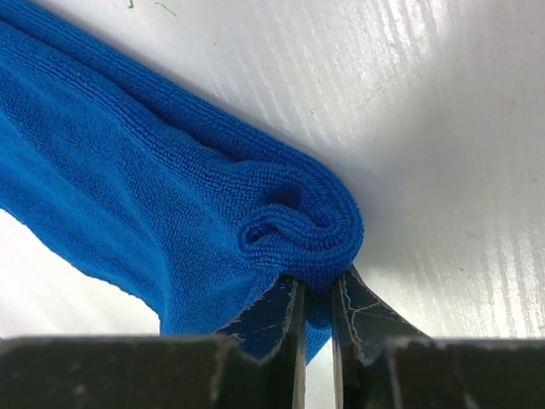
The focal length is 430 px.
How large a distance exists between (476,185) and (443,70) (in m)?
0.031

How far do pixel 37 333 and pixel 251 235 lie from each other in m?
0.451

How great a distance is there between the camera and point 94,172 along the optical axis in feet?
0.597

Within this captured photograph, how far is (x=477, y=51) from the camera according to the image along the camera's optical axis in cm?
8.6

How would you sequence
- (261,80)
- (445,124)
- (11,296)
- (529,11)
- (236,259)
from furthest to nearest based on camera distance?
(11,296), (236,259), (261,80), (445,124), (529,11)

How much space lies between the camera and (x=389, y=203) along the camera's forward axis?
0.124 meters

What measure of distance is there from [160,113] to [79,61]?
35mm

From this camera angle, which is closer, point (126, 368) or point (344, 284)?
point (126, 368)

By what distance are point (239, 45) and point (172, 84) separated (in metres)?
0.032

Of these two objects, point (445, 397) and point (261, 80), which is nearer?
point (445, 397)

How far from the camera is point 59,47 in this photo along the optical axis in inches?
6.12

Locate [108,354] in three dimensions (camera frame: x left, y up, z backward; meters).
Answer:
(0.013, -0.012, -0.035)

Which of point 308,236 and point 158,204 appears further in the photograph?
point 158,204

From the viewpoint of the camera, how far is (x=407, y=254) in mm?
132

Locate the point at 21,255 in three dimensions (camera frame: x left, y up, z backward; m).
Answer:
(0.184, -0.038, -0.339)

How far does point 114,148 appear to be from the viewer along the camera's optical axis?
16.4 centimetres

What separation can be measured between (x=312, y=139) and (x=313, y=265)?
0.121 ft

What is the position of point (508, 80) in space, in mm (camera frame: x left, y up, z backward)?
(-50, 26, -86)

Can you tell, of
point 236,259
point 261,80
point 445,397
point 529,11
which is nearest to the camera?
point 445,397

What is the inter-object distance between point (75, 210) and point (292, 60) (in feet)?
0.498

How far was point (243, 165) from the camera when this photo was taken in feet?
0.439

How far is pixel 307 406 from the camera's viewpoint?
0.804ft

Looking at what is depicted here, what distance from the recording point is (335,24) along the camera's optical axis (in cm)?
10.0
